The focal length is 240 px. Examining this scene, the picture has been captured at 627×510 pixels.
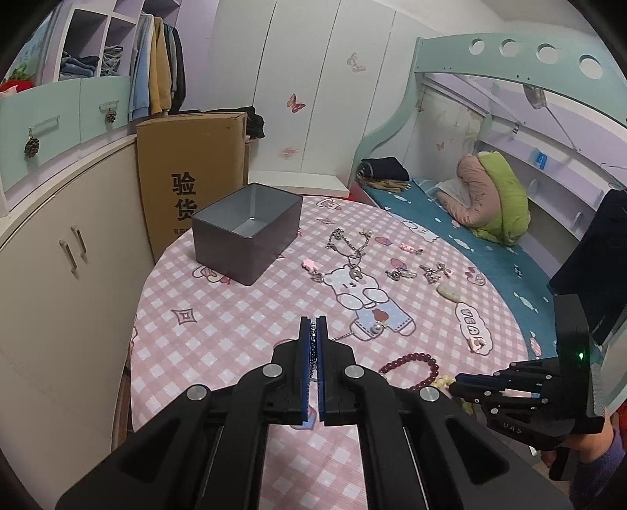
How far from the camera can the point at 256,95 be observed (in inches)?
48.94

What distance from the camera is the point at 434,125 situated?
154.7cm

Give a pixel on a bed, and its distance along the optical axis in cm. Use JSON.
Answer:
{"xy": [490, 267], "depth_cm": 102.8}

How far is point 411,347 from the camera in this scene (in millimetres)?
249

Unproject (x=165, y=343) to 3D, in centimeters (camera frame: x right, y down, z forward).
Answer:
(-14.7, 7.9, 19.7)

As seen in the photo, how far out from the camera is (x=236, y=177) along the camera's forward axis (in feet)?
2.987

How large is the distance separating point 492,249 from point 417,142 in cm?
100.8

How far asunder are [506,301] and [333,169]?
142.1 centimetres

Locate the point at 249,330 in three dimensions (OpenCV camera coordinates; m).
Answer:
(-0.066, 0.069, 0.234)

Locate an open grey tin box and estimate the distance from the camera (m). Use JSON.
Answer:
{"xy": [235, 255], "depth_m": 0.263}

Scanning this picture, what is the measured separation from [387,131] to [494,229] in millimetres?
1023

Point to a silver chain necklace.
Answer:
(312, 341)

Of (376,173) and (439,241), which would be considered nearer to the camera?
(439,241)

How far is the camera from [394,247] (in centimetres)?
41.4

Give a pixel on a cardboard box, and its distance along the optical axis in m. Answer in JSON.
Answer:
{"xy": [192, 188], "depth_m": 0.875}

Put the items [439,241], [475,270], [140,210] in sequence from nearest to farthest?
[475,270], [439,241], [140,210]

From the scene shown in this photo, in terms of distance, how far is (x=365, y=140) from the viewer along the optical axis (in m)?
1.566

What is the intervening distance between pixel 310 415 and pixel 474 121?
7.876 feet

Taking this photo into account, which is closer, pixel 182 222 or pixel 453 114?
pixel 182 222

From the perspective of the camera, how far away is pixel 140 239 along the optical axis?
88.6 centimetres

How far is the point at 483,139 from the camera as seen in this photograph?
5.186 ft
